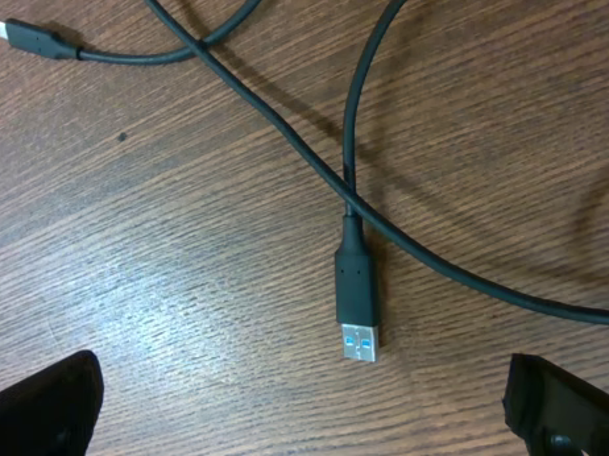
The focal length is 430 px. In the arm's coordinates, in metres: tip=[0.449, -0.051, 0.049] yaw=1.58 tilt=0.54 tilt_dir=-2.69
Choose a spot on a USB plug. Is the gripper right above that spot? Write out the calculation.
USB plug: pixel (357, 303)
Spot straight below the gripper: (348, 328)
Offset right in the picture ≈ 0.003 m
Offset up in the picture ≈ 0.008 m
Picture right, in the arm's axes = (cos(yaw), sin(yaw)) = (cos(1.58), sin(1.58)) = (-0.009, 1.000)
Picture up, in the arm's axes = (-sin(yaw), cos(yaw)) = (-1.000, -0.009)
Move = offset right × picture right + offset up × picture up = 0.003 × (-0.009, 1.000) + 0.008 × (-1.000, -0.009) = (-0.008, 0.003) m
Goal = tip + move = (0.449, -0.051) + (-0.008, 0.003) = (0.441, -0.048) m
Length of the move = √((-0.008)² + 0.003²) = 0.009 m
Lined up (within 0.02 m)? 0.009 < 0.02, so yes
